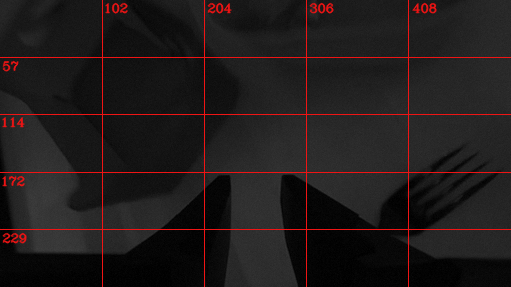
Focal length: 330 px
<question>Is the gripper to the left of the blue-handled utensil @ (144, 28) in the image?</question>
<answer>Nope.</answer>
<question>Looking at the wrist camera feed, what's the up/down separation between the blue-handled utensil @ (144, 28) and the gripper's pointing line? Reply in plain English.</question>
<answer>Roughly 4.1cm up.</answer>
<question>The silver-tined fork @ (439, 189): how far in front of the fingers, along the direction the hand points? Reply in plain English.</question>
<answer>Still 6.8cm.</answer>
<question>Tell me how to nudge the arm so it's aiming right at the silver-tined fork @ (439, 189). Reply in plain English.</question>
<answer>Slide 11.4cm right and 4.0cm down.</answer>
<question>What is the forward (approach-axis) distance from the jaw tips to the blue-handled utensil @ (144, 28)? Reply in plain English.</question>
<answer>Estimated 22.9cm.</answer>
